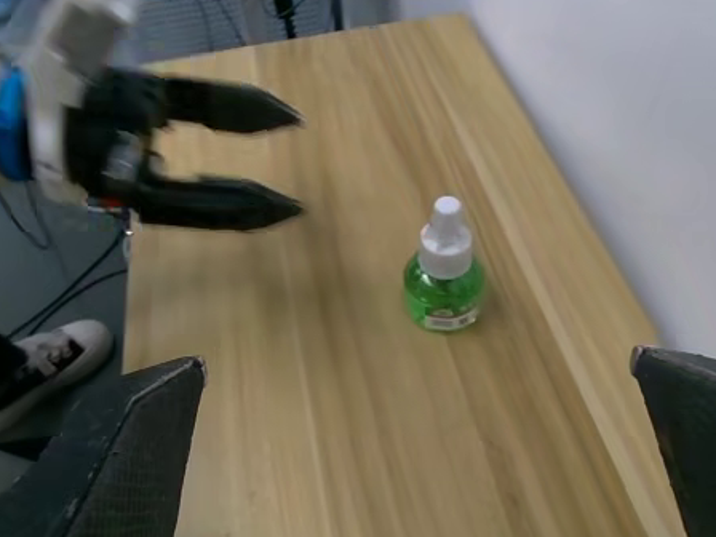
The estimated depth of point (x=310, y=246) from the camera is three hundred seventy millimetres.
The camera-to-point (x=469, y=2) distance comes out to six hundred millimetres.
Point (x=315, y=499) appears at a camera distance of two hundred seventy-one millimetres.
